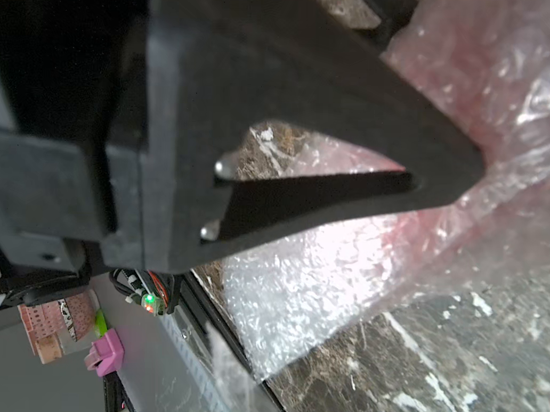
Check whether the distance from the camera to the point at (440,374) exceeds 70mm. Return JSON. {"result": true}
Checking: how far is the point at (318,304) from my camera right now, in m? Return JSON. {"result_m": 0.14}
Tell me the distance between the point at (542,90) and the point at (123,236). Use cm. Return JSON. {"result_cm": 9}
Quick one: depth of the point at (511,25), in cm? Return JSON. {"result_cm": 8}
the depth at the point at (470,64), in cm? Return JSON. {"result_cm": 9}
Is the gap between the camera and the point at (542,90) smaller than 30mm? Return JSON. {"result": false}
